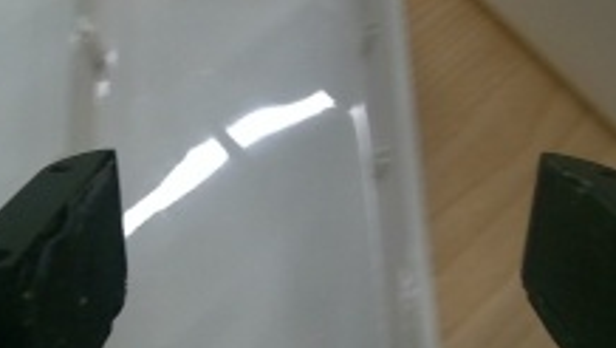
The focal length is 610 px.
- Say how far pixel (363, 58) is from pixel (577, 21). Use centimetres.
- approximately 5.9 centimetres
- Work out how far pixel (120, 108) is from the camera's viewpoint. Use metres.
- approximately 0.178 metres
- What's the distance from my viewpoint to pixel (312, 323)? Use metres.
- approximately 0.165 metres
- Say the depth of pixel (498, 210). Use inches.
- approximately 7.0 inches
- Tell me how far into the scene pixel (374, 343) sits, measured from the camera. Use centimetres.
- approximately 16.5 centimetres
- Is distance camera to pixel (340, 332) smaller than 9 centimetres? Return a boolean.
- false
